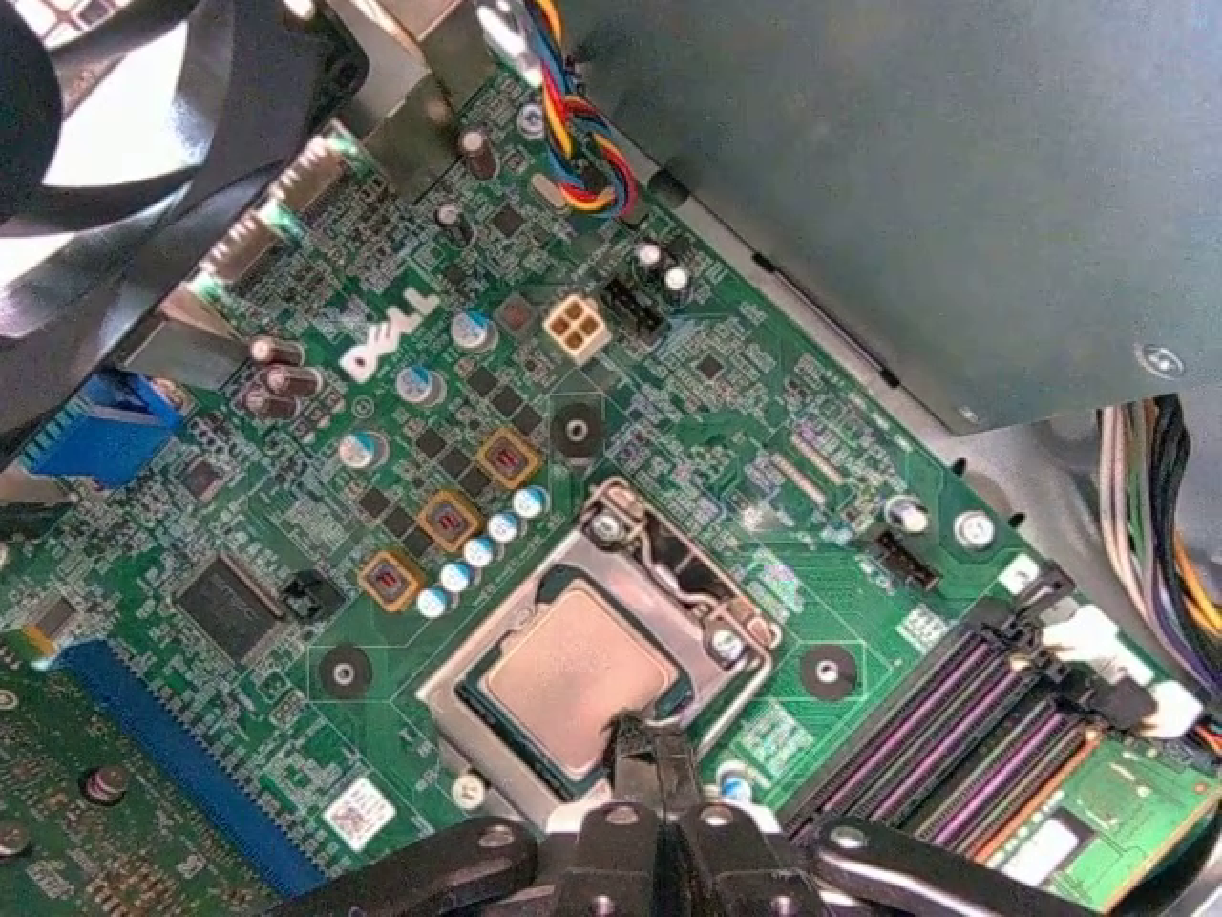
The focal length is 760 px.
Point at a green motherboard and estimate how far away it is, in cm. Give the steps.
Location: (736, 428)
Edge pixels: (264, 813), (746, 283)
Size in the image = √((746 − 264)² + (813 − 283)²) = 716 px
Actual size ≈ 16.3 cm
Distance from the camera = focal length × actual size / size in the image = 760 × 16.3 / 716 = 17.3 cm
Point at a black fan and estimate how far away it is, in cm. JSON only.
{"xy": [264, 77], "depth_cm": 11.0}
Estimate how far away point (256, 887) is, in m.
0.155
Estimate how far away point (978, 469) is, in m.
0.175
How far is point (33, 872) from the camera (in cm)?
12.4
